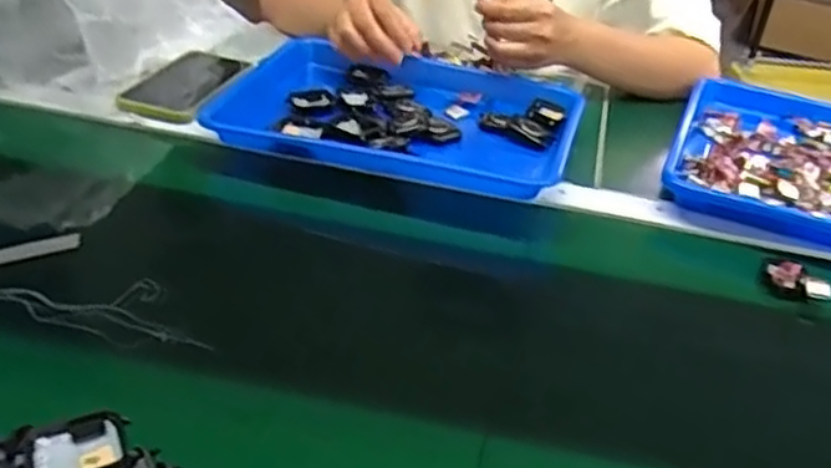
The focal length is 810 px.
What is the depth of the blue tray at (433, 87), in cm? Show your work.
Edge pixels: (227, 85), (571, 149)
Physical size ≈ 35.3 cm
Size in the image = √((571 − 227)² + (149 − 85)²) = 350 px
Distance from the camera = focal length × physical size ÷ size in the image = 810 × 35.3 ÷ 350 = 81.7 cm
